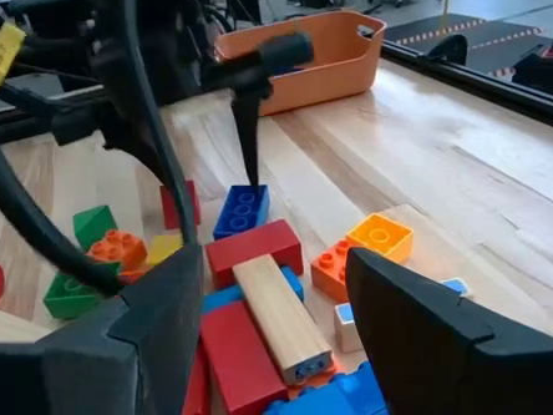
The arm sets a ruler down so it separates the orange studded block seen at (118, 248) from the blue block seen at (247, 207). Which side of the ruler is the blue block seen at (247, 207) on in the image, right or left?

right

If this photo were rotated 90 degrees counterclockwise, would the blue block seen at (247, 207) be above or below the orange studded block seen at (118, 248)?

above

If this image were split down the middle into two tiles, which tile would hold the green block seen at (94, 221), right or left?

left

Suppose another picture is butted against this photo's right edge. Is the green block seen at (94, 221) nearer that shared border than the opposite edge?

no

